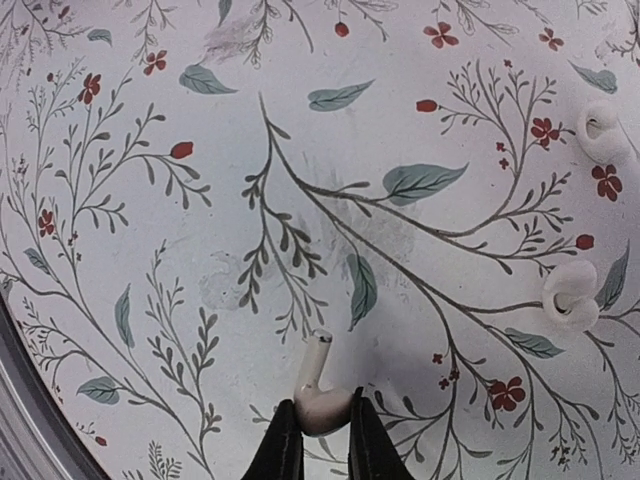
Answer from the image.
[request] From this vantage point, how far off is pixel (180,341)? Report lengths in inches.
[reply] Approx. 5.0 in.
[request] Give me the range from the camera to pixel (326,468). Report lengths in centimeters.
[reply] Approx. 11.6 cm.
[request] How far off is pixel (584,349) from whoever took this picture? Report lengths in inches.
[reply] Approx. 4.1 in.
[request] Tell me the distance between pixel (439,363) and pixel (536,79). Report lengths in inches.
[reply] Approx. 4.8 in.
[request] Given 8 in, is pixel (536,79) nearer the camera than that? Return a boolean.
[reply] True
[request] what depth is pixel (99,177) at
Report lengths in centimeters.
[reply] Approx. 13.9 cm.
